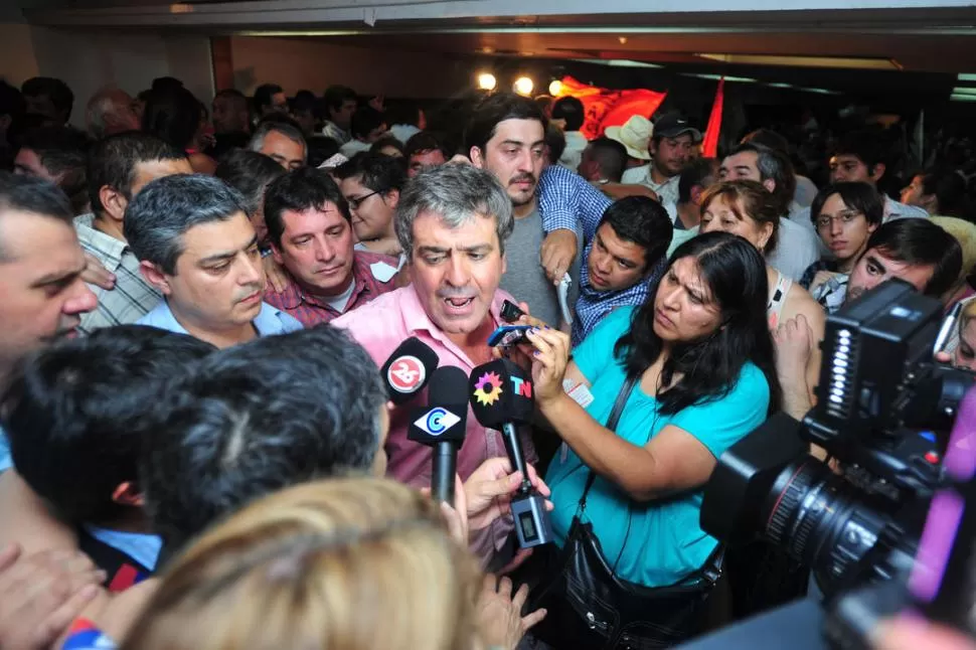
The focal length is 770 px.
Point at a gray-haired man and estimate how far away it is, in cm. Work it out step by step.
Position in the image: (444, 306)
Edge pixels: (450, 164), (474, 547)
Apparent size = sqrt((474 - 450)^2 + (547 - 164)^2) = 384 px
True size: about 57.4 cm
Distance = focal length * true size / apparent size = 770 * 57.4 / 384 = 115.1 cm
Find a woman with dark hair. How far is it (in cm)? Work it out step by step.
Position in the image: (661, 411)
Edge pixels: (604, 555), (724, 235)
Apparent size = sqrt((724 - 604)^2 + (555 - 235)^2) = 342 px
True size: about 51.2 cm
Distance = focal length * true size / apparent size = 770 * 51.2 / 342 = 115.3 cm
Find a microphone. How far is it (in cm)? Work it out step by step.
Position in the image: (506, 416)
Edge pixels: (492, 361), (538, 544)
Apparent size = sqrt((538 - 492)^2 + (544 - 361)^2) = 189 px
True size: about 23.3 cm
Distance = focal length * true size / apparent size = 770 * 23.3 / 189 = 94.9 cm
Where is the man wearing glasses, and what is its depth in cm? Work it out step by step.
Position in the image: (373, 199)
Edge pixels: (367, 153), (380, 254)
Apparent size = sqrt((380 - 367)^2 + (254 - 153)^2) = 102 px
True size: about 25.0 cm
Distance = focal length * true size / apparent size = 770 * 25.0 / 102 = 188.7 cm
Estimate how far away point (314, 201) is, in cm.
145.4
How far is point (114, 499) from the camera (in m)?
0.75
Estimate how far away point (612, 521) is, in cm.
114.0
